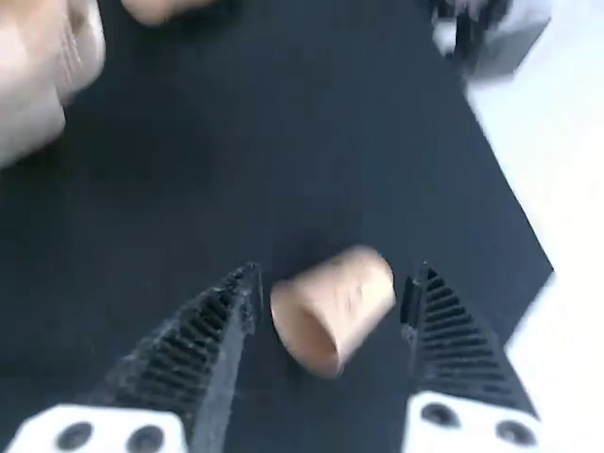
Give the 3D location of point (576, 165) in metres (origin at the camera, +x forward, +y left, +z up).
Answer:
(0.694, -0.450, 0.085)

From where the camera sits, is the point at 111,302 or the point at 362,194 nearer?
the point at 111,302

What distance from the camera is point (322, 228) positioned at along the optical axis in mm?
383

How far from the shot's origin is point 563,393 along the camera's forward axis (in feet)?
1.913

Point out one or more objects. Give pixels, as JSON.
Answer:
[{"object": "fallen cup", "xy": [336, 307]}]

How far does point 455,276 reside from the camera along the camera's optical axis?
493mm

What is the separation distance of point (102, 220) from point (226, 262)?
9.5 cm

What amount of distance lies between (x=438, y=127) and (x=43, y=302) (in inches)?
15.27

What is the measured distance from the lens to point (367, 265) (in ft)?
1.235

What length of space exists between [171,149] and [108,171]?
45 millimetres

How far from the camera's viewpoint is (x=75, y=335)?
0.261 metres

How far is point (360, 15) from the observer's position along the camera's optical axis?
38.4 centimetres

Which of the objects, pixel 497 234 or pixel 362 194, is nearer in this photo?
pixel 362 194

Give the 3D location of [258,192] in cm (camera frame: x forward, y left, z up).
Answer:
(34.4, 3.2, 2.0)

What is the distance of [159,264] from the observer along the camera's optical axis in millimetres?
304

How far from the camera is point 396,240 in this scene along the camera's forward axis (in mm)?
436

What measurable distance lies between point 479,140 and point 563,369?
361mm

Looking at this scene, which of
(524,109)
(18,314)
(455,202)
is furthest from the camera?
(524,109)
